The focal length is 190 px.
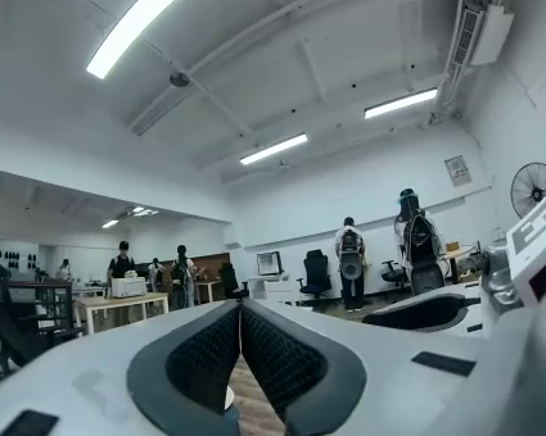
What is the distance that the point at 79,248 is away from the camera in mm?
3850

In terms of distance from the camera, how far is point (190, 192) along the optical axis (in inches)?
135.68

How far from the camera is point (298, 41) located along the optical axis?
1.80 meters

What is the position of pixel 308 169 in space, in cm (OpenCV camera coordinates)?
(79.3, -103.3, 416.4)

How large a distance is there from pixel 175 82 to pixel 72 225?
18.095 feet

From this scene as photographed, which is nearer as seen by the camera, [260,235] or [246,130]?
[246,130]

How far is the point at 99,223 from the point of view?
4.42 metres

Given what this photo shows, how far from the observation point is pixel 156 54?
4.894ft

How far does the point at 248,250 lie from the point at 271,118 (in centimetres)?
297.3

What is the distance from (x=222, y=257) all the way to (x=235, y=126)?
3.24m

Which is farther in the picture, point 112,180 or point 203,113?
point 203,113

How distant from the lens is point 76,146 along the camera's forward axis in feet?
5.03

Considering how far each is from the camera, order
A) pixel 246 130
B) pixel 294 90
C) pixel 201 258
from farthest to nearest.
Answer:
1. pixel 201 258
2. pixel 246 130
3. pixel 294 90

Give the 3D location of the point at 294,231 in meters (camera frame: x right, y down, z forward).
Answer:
(0.468, 0.288, 4.189)

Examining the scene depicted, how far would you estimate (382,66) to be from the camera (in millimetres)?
2255

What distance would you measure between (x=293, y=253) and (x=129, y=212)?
4.39 meters

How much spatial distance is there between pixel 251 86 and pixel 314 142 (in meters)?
1.89

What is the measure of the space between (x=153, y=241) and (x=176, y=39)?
222.85 inches

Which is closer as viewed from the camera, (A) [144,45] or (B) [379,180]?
(A) [144,45]

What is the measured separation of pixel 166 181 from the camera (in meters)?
2.92

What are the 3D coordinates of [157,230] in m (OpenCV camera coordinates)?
(-3.678, 0.437, 5.518)

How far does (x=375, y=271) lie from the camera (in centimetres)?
360.8

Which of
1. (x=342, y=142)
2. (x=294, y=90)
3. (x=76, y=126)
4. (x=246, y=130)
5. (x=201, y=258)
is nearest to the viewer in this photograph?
(x=76, y=126)
